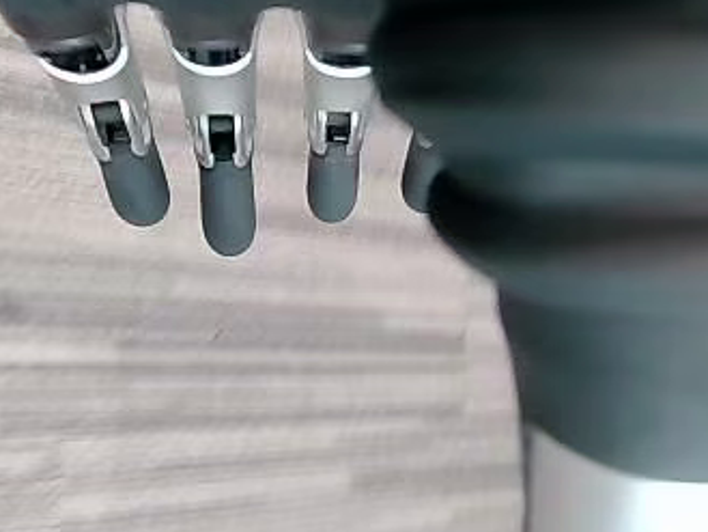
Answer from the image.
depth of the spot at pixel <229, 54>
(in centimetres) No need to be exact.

12 centimeters

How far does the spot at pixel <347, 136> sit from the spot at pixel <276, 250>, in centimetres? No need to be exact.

48 centimeters

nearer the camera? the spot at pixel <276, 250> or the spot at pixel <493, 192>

the spot at pixel <493, 192>

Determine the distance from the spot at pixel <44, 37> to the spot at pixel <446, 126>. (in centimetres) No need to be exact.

6 centimeters

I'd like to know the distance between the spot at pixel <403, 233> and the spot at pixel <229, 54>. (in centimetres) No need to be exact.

61 centimeters

